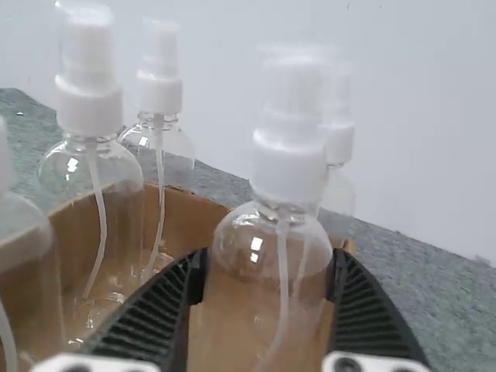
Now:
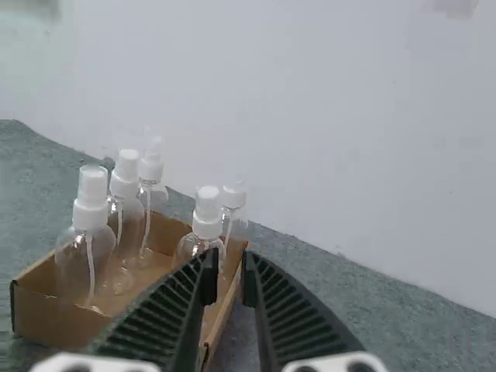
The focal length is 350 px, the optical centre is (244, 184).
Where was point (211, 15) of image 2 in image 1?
out of view
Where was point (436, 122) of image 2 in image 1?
out of view
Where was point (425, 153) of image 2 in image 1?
out of view
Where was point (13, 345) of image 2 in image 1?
out of view
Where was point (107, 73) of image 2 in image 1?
out of view
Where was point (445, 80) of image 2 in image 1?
out of view
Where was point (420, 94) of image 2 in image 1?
out of view
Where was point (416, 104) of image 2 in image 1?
out of view
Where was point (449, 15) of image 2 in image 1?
out of view
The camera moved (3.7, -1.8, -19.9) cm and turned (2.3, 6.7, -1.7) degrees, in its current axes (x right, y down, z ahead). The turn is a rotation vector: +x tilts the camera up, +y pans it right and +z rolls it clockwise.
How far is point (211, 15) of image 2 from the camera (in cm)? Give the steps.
In image 1: out of view, so can't triangulate
Estimated depth ≈ 52.9 cm
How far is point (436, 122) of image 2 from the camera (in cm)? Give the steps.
In image 1: out of view, so can't triangulate
Estimated depth ≈ 46.7 cm
